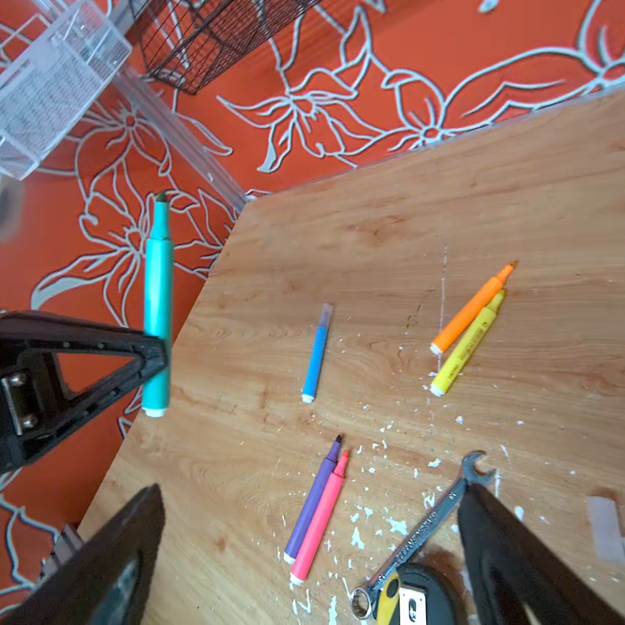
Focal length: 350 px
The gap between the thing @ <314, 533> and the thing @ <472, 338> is 10.7 centimeters.
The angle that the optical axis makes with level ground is 41 deg.
